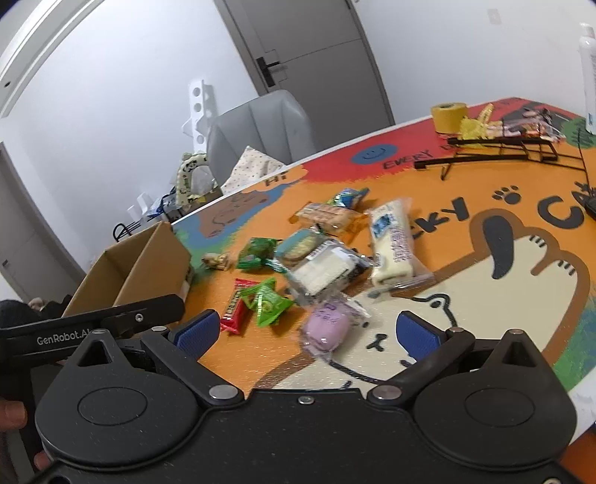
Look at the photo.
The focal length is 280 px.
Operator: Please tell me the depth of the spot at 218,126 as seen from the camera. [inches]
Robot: Roughly 43.1 inches from the viewpoint.
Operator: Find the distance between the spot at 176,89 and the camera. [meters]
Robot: Somewhere near 1.623 meters.
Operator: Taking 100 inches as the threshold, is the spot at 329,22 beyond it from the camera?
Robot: no
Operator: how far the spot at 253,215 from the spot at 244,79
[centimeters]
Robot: It comes to 164.1 centimeters.
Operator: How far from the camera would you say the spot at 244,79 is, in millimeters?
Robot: 1667 millimeters, roughly.
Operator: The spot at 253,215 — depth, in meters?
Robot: Somewhere near 0.504 meters.
